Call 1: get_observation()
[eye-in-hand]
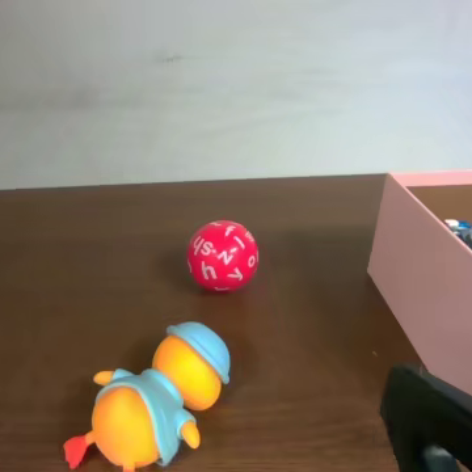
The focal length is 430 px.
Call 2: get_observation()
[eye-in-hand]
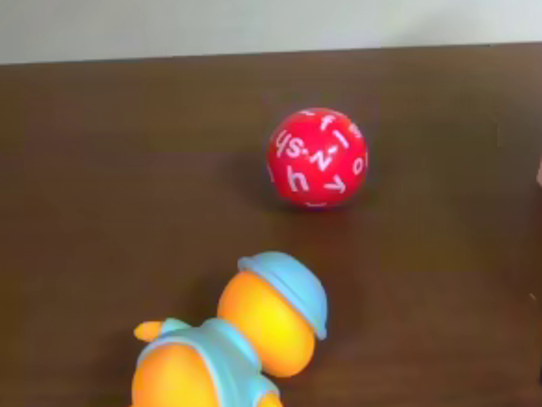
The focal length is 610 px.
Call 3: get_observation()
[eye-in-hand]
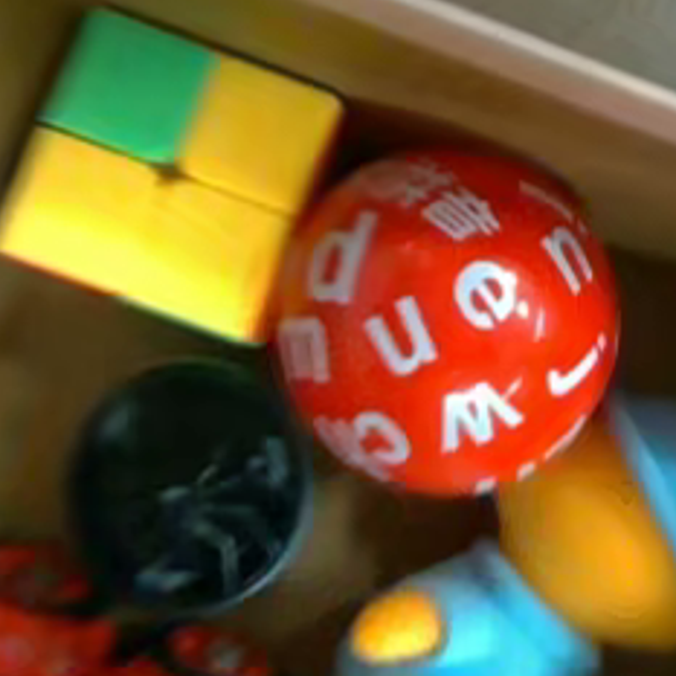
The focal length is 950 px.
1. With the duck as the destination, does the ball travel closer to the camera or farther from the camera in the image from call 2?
Closer.
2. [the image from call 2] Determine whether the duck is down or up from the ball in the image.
Down.
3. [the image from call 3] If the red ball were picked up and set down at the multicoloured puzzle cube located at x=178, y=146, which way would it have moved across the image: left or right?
Left.
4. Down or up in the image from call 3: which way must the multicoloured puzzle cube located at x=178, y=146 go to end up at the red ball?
Down.
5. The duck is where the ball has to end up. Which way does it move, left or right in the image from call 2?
Left.
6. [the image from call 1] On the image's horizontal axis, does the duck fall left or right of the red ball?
Left.
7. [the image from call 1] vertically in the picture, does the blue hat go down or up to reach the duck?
Down.
